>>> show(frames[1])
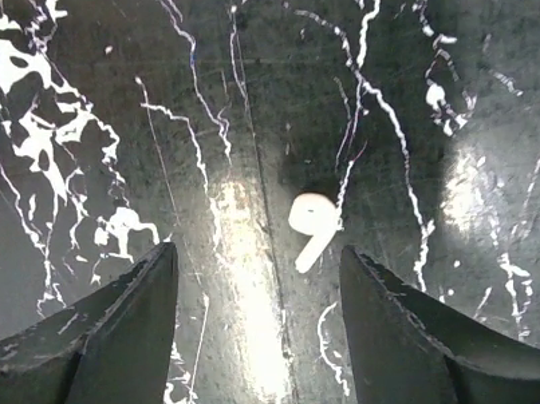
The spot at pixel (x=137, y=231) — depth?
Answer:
approx. 223 mm
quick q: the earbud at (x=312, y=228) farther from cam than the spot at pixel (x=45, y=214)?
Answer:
no
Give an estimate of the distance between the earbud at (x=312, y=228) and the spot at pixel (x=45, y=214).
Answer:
approx. 121 mm
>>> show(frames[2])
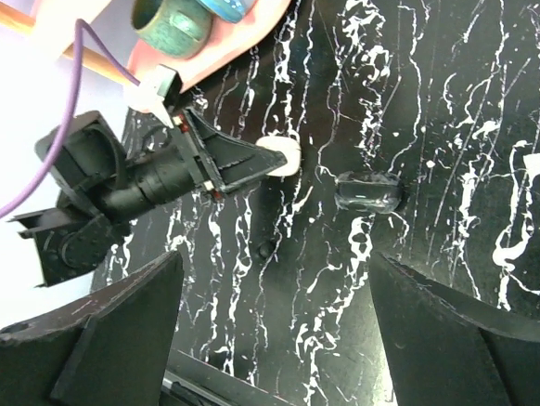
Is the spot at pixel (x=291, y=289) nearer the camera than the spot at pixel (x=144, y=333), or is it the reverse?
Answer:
the spot at pixel (x=144, y=333)
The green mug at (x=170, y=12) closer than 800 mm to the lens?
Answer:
yes
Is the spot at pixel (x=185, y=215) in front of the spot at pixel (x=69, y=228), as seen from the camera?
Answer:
no
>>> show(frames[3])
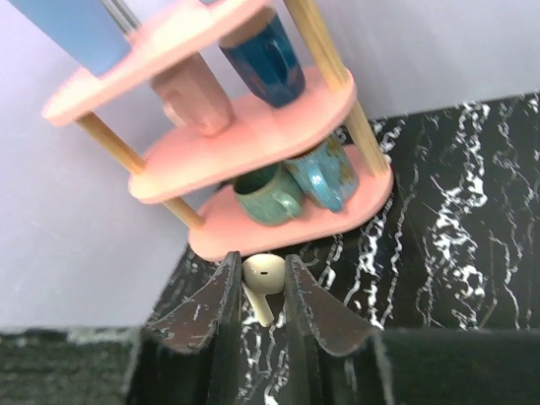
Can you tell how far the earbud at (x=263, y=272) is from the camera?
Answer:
approx. 144 mm
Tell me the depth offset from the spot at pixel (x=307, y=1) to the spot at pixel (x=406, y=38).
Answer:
approx. 165 mm
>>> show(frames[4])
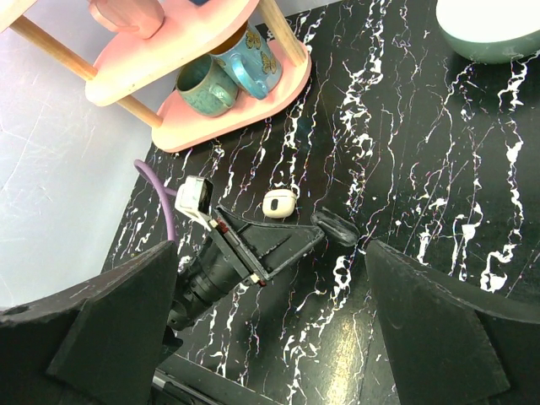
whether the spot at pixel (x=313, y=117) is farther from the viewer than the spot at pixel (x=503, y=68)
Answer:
yes
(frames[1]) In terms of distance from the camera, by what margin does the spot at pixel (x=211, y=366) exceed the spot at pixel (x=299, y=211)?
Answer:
approx. 32 mm
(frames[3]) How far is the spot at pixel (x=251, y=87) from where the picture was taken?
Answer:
approx. 522 mm
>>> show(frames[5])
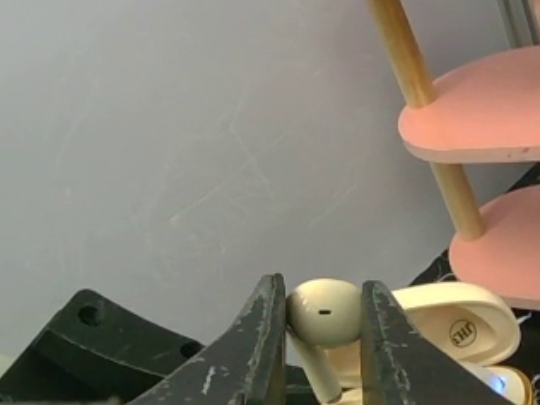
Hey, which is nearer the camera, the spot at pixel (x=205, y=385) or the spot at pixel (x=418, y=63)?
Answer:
the spot at pixel (x=205, y=385)
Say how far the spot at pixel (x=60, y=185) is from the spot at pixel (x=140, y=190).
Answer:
approx. 69 mm
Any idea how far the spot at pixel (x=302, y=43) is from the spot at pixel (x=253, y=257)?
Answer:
approx. 221 mm
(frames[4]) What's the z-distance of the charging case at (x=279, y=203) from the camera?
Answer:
approx. 507 mm
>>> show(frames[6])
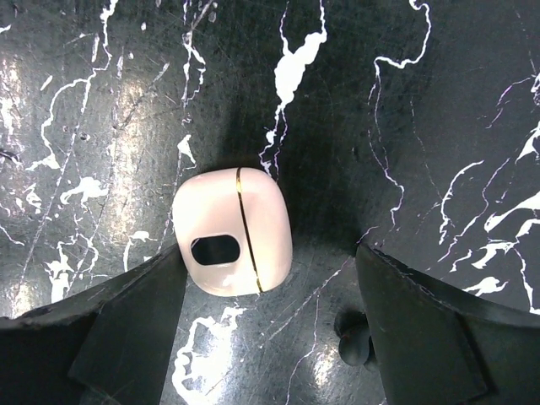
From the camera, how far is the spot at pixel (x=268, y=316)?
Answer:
approx. 167 mm
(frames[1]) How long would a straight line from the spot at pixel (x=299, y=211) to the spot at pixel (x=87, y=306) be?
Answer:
approx. 110 mm
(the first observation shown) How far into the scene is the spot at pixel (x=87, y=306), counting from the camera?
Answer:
approx. 99 mm
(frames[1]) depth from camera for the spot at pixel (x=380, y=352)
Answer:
approx. 98 mm
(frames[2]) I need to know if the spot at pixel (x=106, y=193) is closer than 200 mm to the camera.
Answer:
no
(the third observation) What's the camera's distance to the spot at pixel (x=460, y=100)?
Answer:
approx. 646 mm
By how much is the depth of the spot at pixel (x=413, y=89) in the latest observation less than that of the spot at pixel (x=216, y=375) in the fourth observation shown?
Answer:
358 mm
